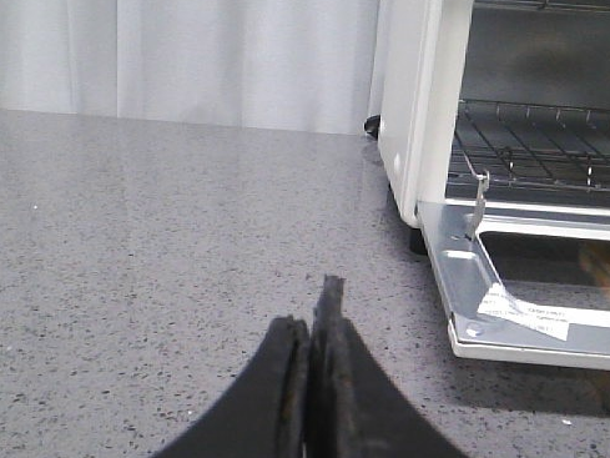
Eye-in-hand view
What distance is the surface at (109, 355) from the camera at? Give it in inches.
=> 11.4
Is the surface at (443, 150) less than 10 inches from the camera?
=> No.
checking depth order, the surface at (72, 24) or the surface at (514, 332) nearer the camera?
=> surface at (514, 332)
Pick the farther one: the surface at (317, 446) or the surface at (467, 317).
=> surface at (467, 317)
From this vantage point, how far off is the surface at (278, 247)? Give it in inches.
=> 16.4
